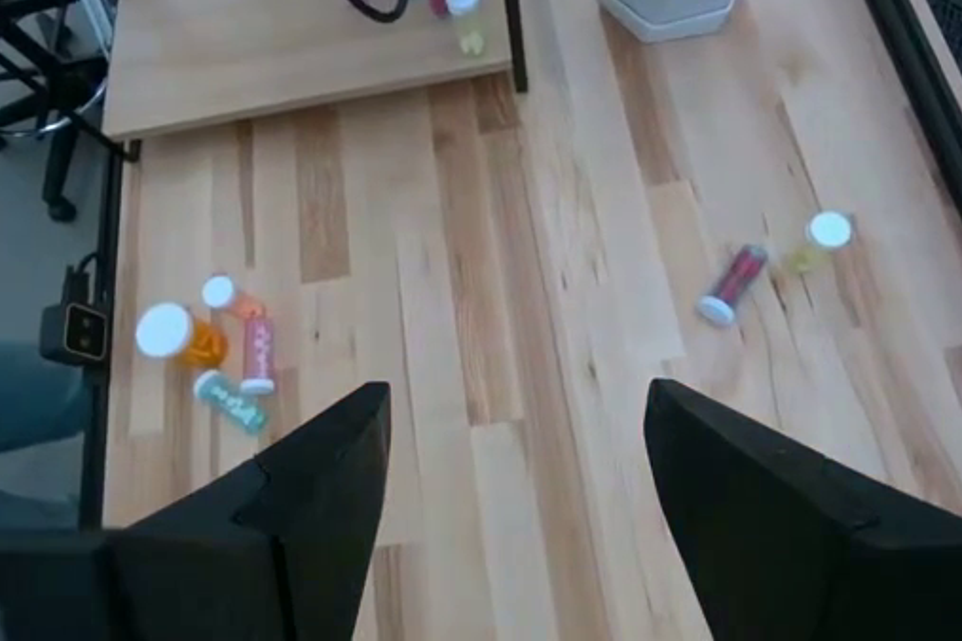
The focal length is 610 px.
- To measure how far the pale yellowish bottle at pixel (x=828, y=230) is from the gripper, holding the tape's zero end at the pale yellowish bottle at pixel (x=828, y=230), which way would the tape run as seen from the camera, right or left?
- left
- To move the pale yellowish bottle at pixel (x=828, y=230) to the centre of the picture, should it be slid left or right?
- left
- Would it be wrong to say the gripper is to the right of the cap at pixel (x=166, y=321) in the wrist camera image?
- no
